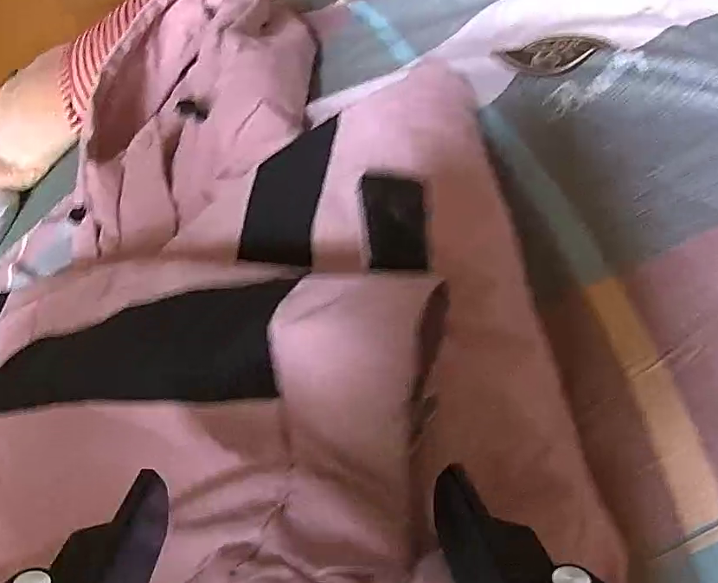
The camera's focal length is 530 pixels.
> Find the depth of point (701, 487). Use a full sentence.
From where the picture was taken, point (701, 487) is about 12.6 cm away.
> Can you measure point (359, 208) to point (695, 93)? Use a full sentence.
As the crow flies, point (359, 208) to point (695, 93) is 17.7 cm.
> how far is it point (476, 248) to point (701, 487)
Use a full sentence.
distance from point (476, 248) to point (701, 487) is roughly 11.3 cm
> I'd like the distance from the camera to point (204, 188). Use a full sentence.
In this image, the depth of point (204, 188) is roughly 34.6 cm.
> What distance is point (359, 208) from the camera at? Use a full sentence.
Measured from the camera, point (359, 208) is 21.0 cm away.
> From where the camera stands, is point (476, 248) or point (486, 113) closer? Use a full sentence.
In this photo, of point (476, 248) and point (486, 113), the one closer to the camera is point (476, 248).
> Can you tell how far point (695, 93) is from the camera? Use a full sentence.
Point (695, 93) is at a depth of 20.8 cm.
